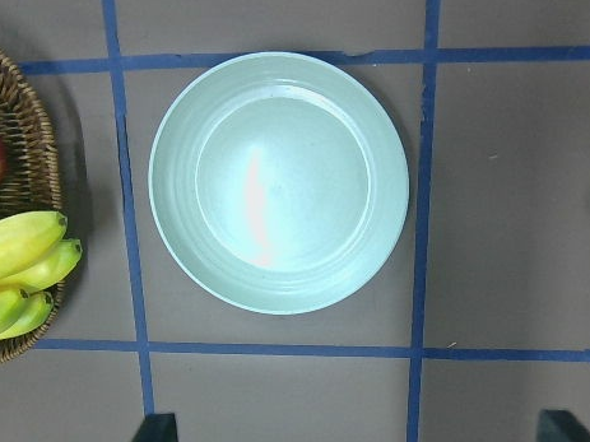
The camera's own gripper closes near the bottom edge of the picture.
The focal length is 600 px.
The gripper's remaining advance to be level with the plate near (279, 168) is 32 cm.
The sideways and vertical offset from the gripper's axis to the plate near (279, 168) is 5 cm left and 6 cm up.
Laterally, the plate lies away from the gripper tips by 5 cm left.
